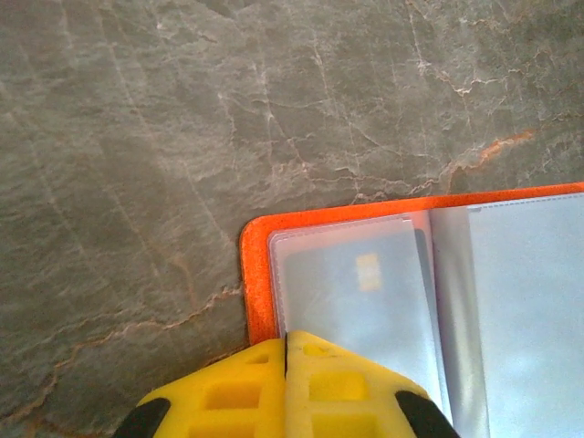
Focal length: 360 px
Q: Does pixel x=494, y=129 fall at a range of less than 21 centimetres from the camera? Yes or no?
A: Yes
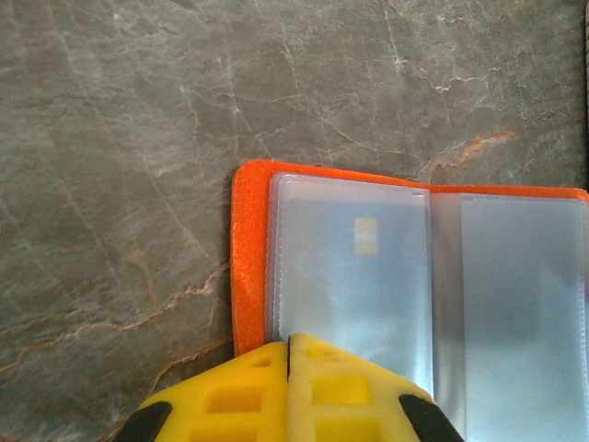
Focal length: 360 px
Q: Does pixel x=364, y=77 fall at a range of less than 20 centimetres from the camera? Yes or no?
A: Yes
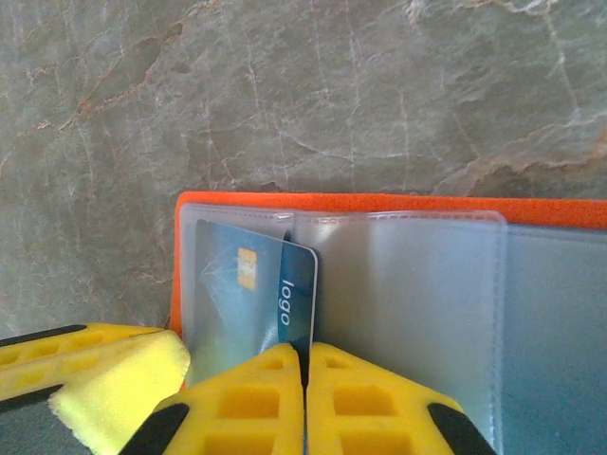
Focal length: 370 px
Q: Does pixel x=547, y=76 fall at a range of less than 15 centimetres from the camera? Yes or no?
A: Yes
